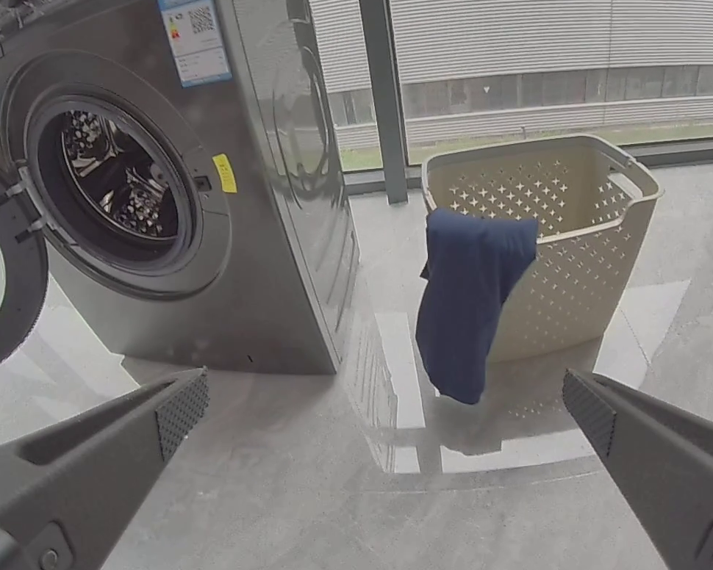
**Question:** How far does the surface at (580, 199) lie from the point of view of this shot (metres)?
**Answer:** 0.712

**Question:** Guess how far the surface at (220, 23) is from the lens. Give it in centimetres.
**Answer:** 32.7

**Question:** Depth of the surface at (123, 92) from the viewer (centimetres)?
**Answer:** 40.3

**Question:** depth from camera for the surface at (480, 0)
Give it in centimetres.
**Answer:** 85.3

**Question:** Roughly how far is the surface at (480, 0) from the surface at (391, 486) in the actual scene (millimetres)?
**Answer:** 1200

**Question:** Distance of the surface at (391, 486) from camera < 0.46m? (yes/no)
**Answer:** no

